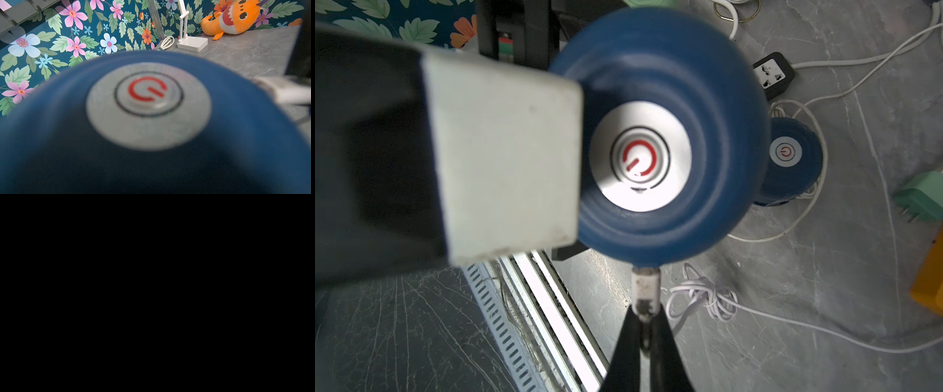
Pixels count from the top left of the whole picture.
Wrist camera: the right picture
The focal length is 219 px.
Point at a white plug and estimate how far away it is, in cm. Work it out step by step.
Location: (645, 285)
Edges: (631, 294), (660, 295)
Apparent span = sqrt((660 - 631)^2 + (295 - 294)^2) = 29 px
Real span: about 1.1 cm
Distance from the camera = focal length * real span / apparent span = 219 * 1.1 / 29 = 8.3 cm
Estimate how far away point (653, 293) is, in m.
0.082
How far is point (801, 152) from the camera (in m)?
0.215
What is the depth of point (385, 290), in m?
0.408
